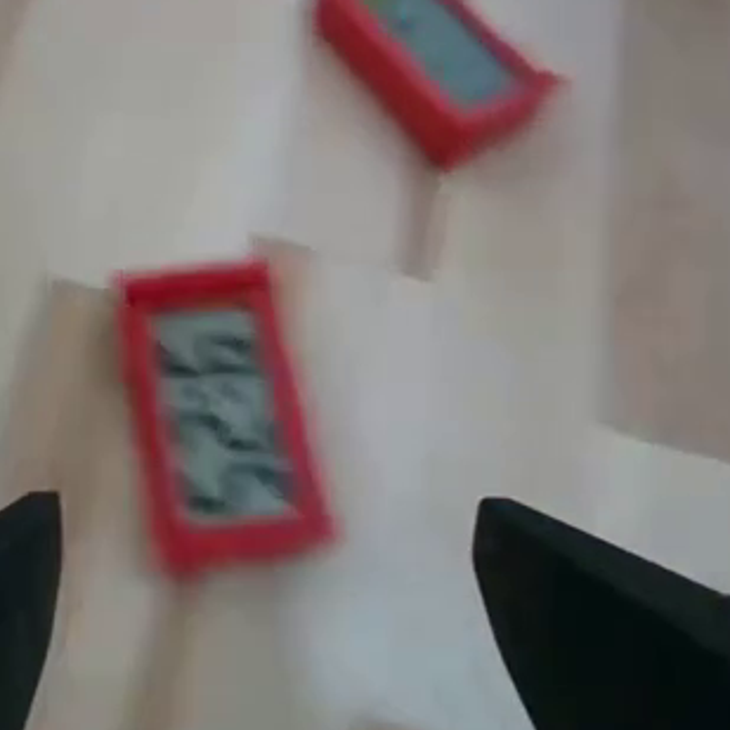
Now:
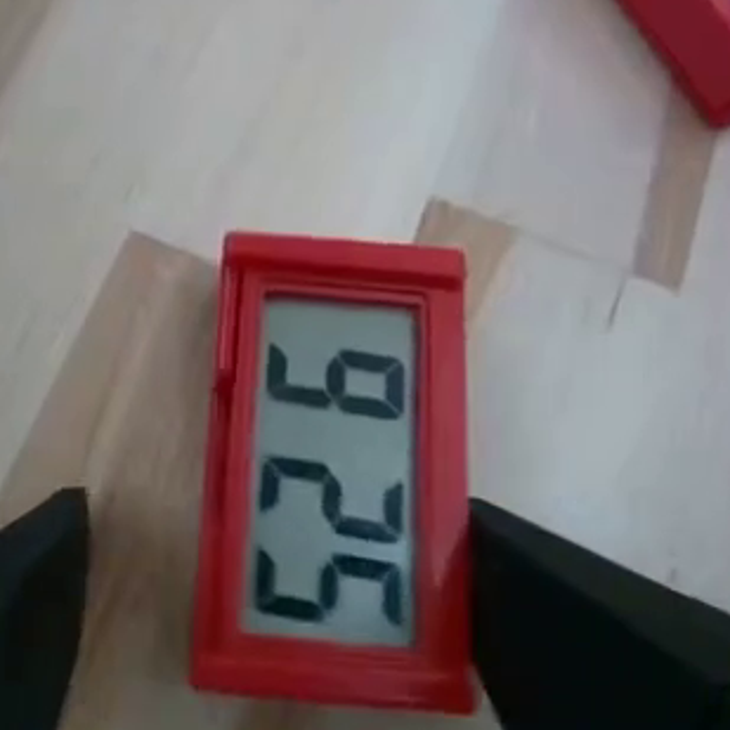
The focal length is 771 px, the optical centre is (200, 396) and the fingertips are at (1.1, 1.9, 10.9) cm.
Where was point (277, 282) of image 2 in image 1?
[156, 304]
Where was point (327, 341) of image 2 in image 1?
[196, 335]
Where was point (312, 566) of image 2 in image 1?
[215, 476]
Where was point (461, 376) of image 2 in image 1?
[287, 346]
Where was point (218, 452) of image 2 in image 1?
[137, 414]
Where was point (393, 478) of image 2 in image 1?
[257, 411]
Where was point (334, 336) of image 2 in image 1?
[200, 331]
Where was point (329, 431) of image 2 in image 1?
[208, 390]
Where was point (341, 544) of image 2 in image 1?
[231, 459]
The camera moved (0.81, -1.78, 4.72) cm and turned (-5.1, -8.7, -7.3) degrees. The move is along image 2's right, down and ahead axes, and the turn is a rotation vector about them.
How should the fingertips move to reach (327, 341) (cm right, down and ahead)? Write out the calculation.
Same point in image 1: (196, 335)
Lens distortion: small
With the camera's turn undone = (196, 335) rotated by (5.1, 8.7, 7.3) degrees = (327, 272)
Disparity in y = 272 − 341 = -69 px
Pixels from centre = 272 − 396 = -124 px
Depth = (focal length × move down − pixels from centre × move ahead) ÷ disparity = (771 × (-1.78) − (-124) × 4.72) ÷ (-69) = (-1372.38 − (-585.28)) ÷ (-69) = -787.1 ÷ (-69) = 11.4 cm
Right of the camera = (x − centre x) × depth ÷ focal length = (327 − 200) × 11.4 ÷ 771 = 1.9 cm
Down from the camera = (y − centre y) × depth ÷ focal length = (341 − 396) × 11.4 ÷ 771 = -0.8 cm
From the fingertips = (right, down, depth) − fingertips = (1.9, -0.8, 11.4) − (1.1, 1.9, 10.9) = (0.8, -2.7, 0.5) cm
If I closed now, would that point be between the fingertips? no
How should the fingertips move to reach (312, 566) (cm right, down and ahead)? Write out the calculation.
Same point in image 1: (215, 476)
Lens distortion: small
With the camera's turn undone = (215, 476) rotated by (5.1, 8.7, 7.3) degrees = (327, 417)
Disparity in y = 417 − 566 = -149 px
Pixels from centre = 417 − 396 = 21 px
Depth = (focal length × move down − pixels from centre × move ahead) ÷ disparity = (771 × (-1.78) − 21 × 4.72) ÷ (-149) = (-1372.38 − 99.12) ÷ (-149) = -1471.5 ÷ (-149) = 9.9 cm
Right of the camera = (x − centre x) × depth ÷ focal length = (312 − 200) × 9.9 ÷ 771 = 1.4 cm
Down from the camera = (y − centre y) × depth ÷ focal length = (566 − 396) × 9.9 ÷ 771 = 2.2 cm
From the fingertips = (right, down, depth) − fingertips = (1.4, 2.2, 9.9) − (1.1, 1.9, 10.9) = (0.3, 0.3, -1.0) cm
If I closed now, would that point be between the fingertips? yes
